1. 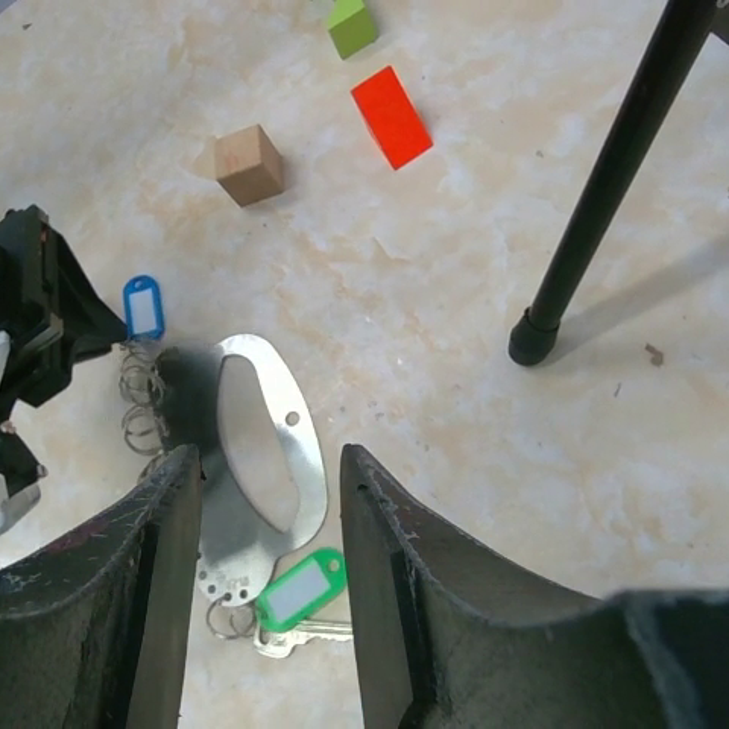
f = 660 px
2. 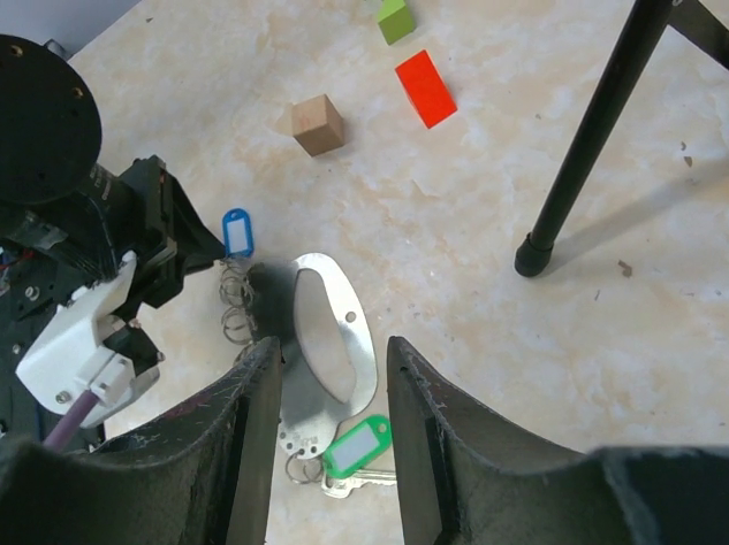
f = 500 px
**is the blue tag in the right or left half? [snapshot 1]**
Left

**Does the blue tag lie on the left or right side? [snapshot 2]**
Left

